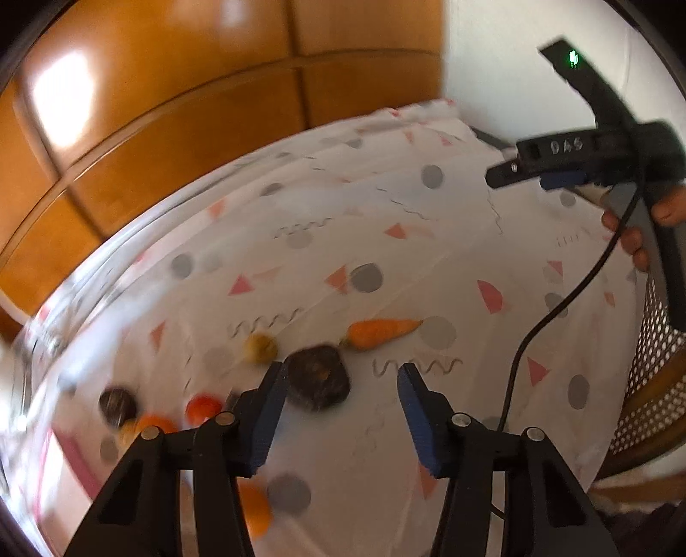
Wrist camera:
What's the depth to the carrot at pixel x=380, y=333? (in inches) 7.8 in
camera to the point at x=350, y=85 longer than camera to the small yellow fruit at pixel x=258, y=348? Yes
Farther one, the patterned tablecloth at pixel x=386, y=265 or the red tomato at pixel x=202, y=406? The patterned tablecloth
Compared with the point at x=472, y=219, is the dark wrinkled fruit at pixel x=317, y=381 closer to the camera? Yes
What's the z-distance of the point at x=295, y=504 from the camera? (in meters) 0.139 m
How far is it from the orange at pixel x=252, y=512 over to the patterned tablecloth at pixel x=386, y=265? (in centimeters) 23.1 cm
